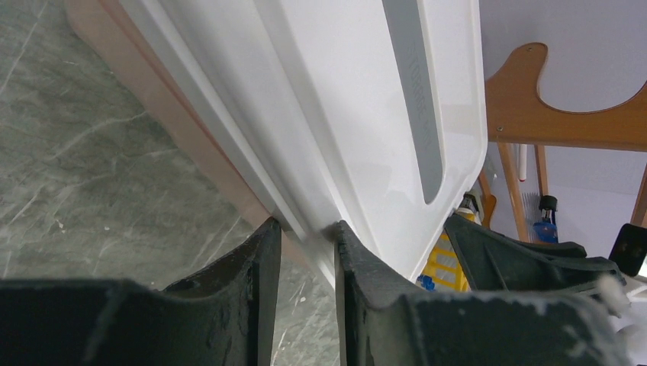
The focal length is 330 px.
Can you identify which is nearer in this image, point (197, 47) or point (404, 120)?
point (197, 47)

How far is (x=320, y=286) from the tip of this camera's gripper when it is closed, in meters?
0.294

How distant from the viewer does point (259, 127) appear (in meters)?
0.125

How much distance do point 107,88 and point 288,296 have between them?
0.274m

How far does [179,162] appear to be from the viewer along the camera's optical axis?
0.265 meters

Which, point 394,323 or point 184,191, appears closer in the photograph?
point 394,323

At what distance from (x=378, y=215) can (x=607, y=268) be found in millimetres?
182

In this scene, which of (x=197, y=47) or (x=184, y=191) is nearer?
(x=197, y=47)

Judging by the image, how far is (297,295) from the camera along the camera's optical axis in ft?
1.289

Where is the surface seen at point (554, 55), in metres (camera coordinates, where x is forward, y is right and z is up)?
(0.481, 0.343, 0.192)

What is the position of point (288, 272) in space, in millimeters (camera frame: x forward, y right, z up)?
(375, -39, -100)

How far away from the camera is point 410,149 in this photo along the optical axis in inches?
8.40

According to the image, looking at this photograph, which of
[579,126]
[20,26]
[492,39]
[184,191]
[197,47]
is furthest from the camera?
[492,39]

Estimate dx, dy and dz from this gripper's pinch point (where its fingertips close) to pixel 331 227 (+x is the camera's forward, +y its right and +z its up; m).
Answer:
(0.015, 0.010, -0.004)

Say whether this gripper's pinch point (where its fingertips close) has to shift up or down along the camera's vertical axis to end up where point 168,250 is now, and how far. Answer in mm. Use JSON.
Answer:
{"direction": "down", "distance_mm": 37}

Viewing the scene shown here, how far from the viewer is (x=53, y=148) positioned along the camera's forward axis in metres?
0.205

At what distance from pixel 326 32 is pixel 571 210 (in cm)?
92.3

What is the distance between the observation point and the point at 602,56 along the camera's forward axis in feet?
1.470

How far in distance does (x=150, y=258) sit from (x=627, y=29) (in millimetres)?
588

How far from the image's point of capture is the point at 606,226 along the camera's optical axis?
759mm

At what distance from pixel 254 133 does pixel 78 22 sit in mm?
160

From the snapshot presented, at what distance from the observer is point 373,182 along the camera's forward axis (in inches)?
7.40

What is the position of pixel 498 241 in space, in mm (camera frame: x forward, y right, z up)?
(268, 144, -46)

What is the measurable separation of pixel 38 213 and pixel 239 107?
0.583 ft

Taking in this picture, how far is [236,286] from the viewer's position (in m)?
0.075

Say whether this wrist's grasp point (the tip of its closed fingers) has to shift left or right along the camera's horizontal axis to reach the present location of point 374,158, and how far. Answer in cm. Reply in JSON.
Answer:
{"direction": "right", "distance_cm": 3.5}

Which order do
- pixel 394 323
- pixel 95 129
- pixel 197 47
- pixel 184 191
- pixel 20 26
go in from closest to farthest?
pixel 394 323 < pixel 197 47 < pixel 20 26 < pixel 95 129 < pixel 184 191
